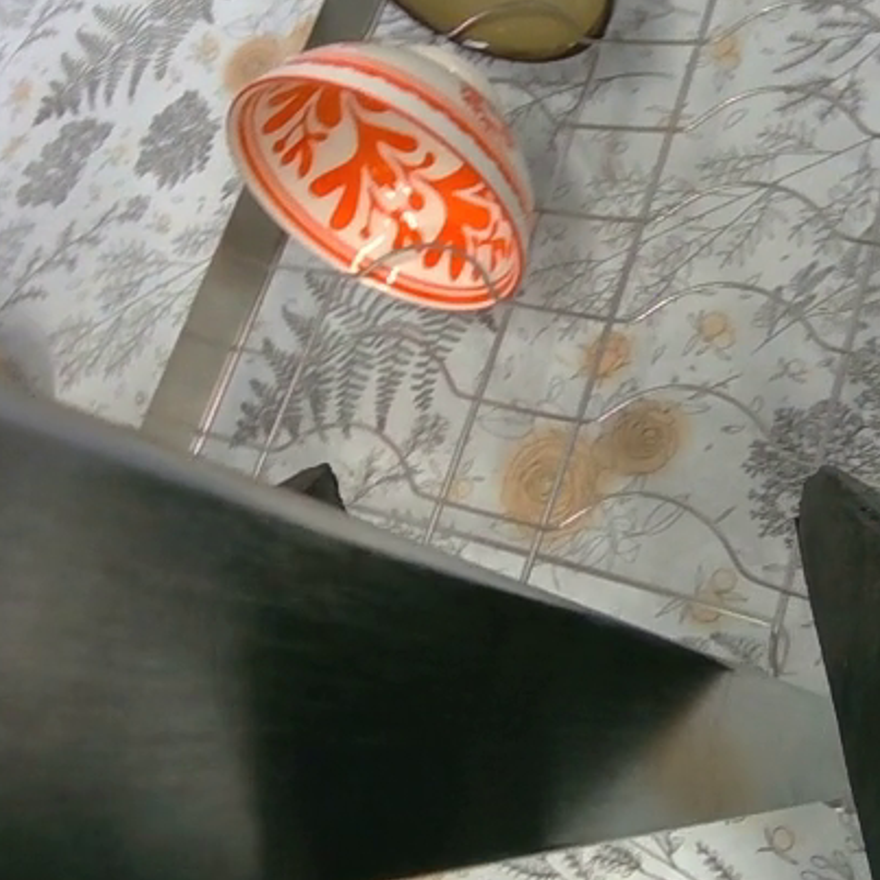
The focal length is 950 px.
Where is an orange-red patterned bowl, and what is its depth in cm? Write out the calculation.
Position in the image: (376, 153)
Edge pixels: (323, 46), (453, 308)
Apparent size = √((453 - 323)² + (308 - 46)²) = 292 px
True size ≈ 10.5 cm
Distance = focal length × true size / apparent size = 950 × 10.5 / 292 = 34.2 cm
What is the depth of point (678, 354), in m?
0.367
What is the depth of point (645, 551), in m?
0.346
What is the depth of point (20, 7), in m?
0.638
